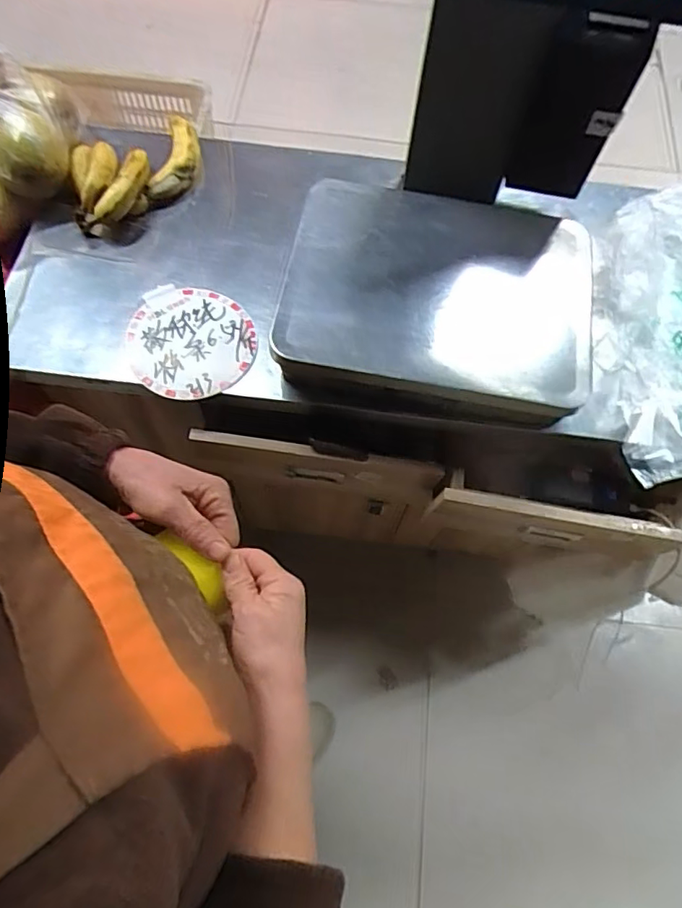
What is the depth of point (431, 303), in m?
0.709
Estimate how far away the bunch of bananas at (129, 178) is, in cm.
83.3
